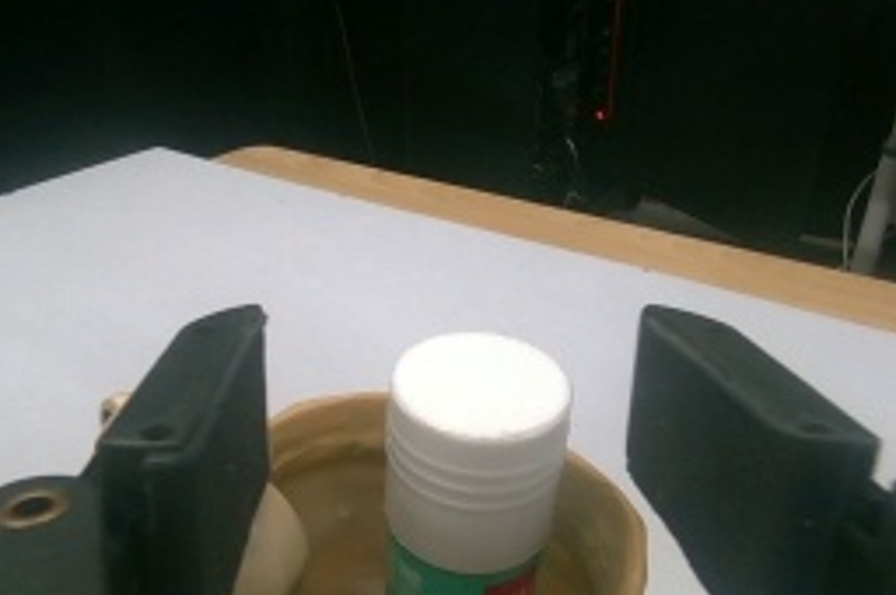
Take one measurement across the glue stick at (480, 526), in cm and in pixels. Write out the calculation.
Physical size ≈ 2.3 cm
Opposite edges: (390, 526), (547, 526)
Size in the image = 547 - 390 = 157 px
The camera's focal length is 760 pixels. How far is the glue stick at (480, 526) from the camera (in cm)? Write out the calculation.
Distance = focal length · physical size / size in the image = 760 · 2.3 / 157 = 11.1 cm
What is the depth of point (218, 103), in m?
1.32
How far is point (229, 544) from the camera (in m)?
0.08
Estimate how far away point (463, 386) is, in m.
0.10
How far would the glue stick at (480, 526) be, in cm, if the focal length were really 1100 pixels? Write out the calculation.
Distance = focal length · physical size / size in the image = 1100 · 2.3 / 157 = 16.1 cm
